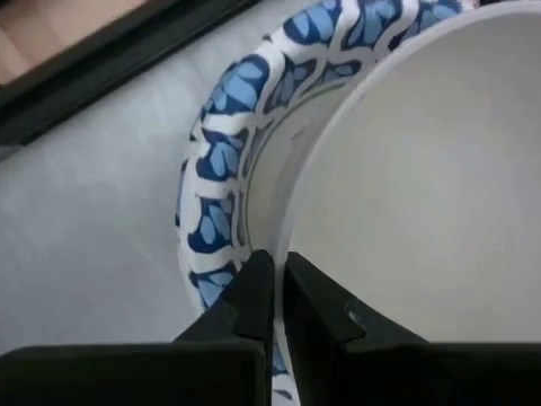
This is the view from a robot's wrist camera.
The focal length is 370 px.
please estimate depth for the point at [490, 311]
[meters]
0.156 m
How far back from the lens is the point at [299, 316], in meters?
0.081 m
Distance of the point at [529, 232] from the lens, in meters?
0.154 m
What's the depth of the point at [207, 259] in this frame, in meters?
0.137 m
Where along the depth axis is the point at [523, 144], counting from the camera, in meters?
0.145 m
What's the distance from my viewpoint to the point at [482, 68], in meters?
0.124 m
